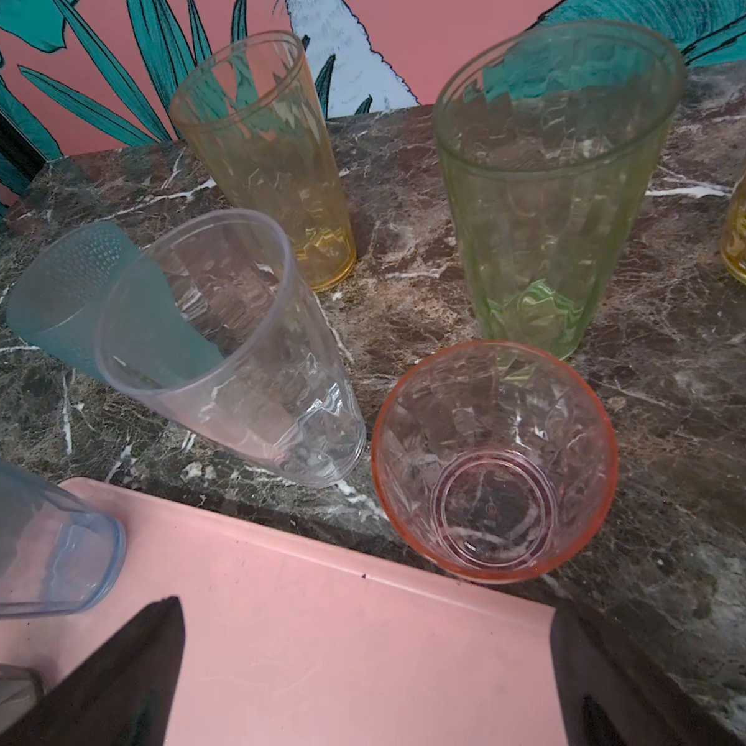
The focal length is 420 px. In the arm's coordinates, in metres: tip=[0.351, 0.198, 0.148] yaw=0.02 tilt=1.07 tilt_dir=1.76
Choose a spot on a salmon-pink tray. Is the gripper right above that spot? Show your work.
Salmon-pink tray: at (321, 645)
Where the gripper would land: (440, 653)
Offset right in the picture ≈ -0.061 m
Offset up in the picture ≈ 0.004 m
Picture right, in the arm's axes = (cos(yaw), sin(yaw)) = (cos(0.02), sin(0.02)) = (1.000, 0.020)
Picture up, in the arm's axes = (-sin(yaw), cos(yaw)) = (-0.020, 1.000)
Move = offset right × picture right + offset up × picture up = -0.061 × (1.000, 0.020) + 0.004 × (-0.020, 1.000) = (-0.061, 0.003) m
Target = tip + move = (0.351, 0.198) + (-0.061, 0.003) = (0.290, 0.201) m
Distance to move = √((-0.061)² + 0.003²) = 0.061 m
Lined up (within 0.02 m)? 0.061 ≥ 0.02, so no
